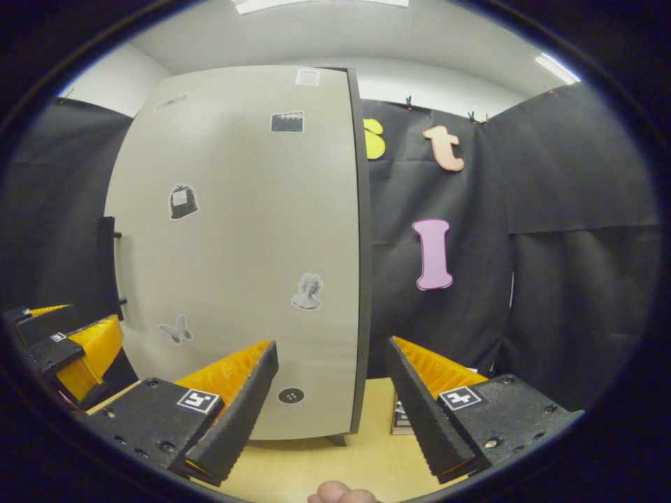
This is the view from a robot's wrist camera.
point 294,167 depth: 8 inches
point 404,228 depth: 31 inches
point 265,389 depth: 4 inches
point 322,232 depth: 9 inches
